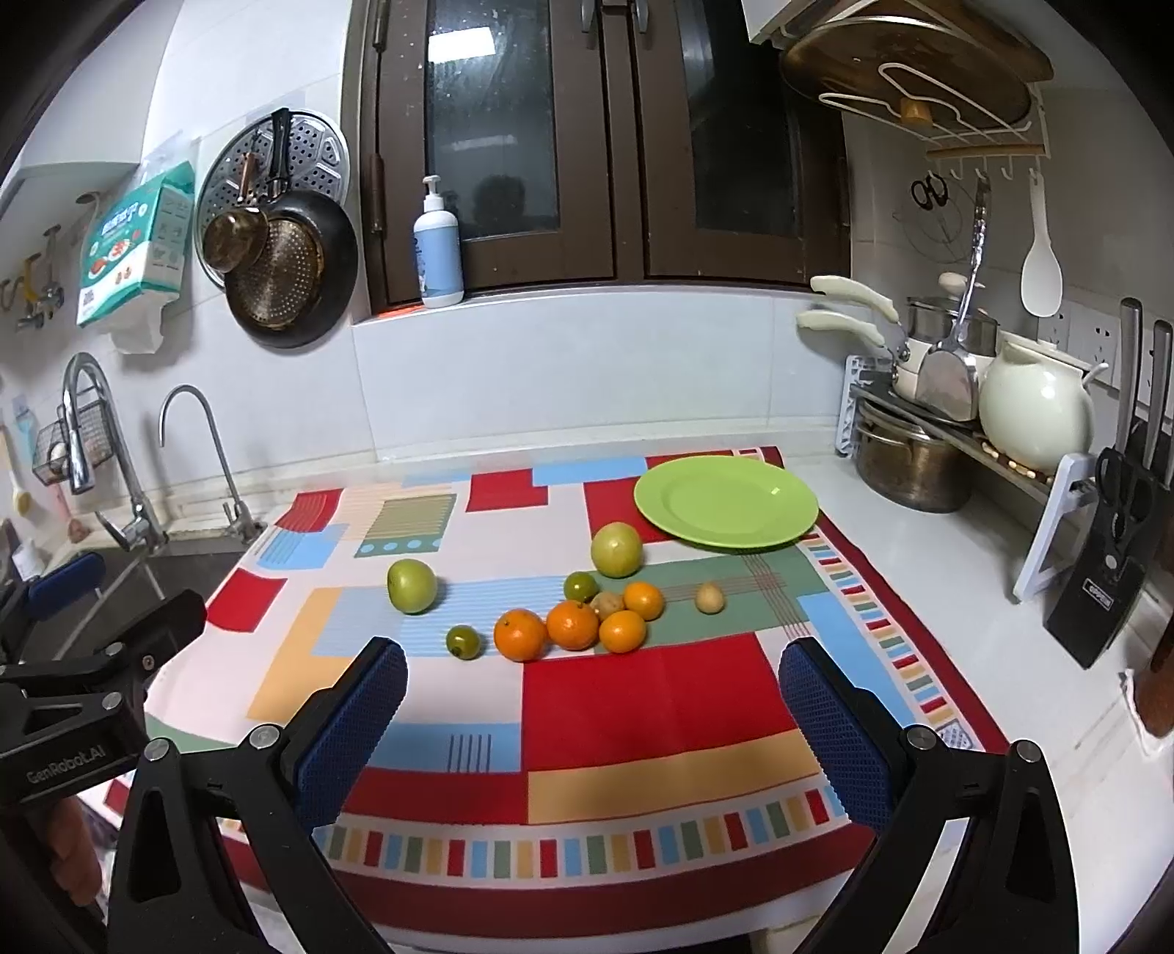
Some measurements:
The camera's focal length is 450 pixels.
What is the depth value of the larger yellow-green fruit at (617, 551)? 16.0 inches
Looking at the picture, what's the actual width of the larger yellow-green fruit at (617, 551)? 1.8 inches
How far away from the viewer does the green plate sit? 21.1 inches
